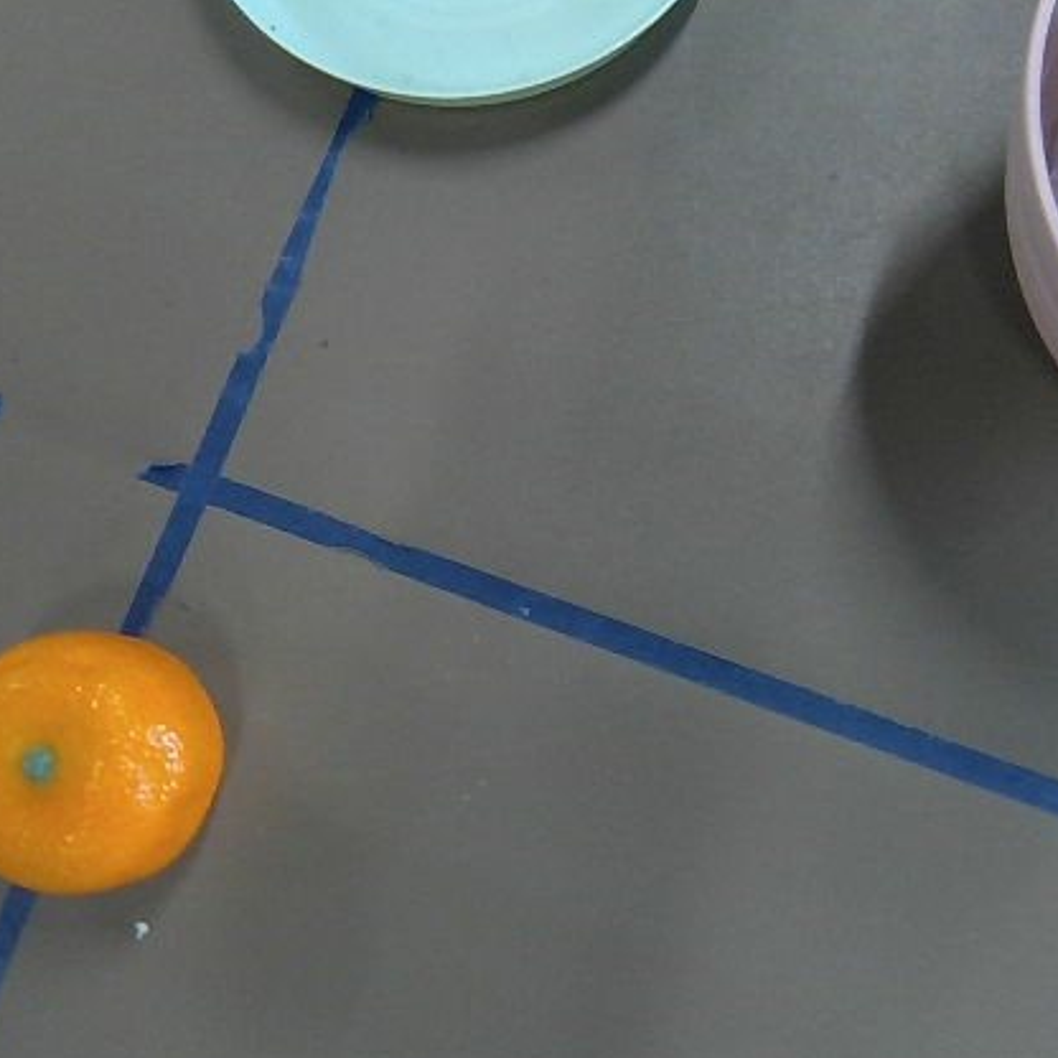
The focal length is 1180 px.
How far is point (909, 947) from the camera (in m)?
0.345
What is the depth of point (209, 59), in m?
0.398
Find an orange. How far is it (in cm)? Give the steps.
Pixel: (80, 746)
Edge pixels: (80, 632), (80, 891)
Apparent size = 891 - 632 = 259 px
Physical size ≈ 7.0 cm
Distance from the camera = focal length * physical size / apparent size = 1180 * 7.0 / 259 = 31.9 cm
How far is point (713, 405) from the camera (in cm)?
37.2
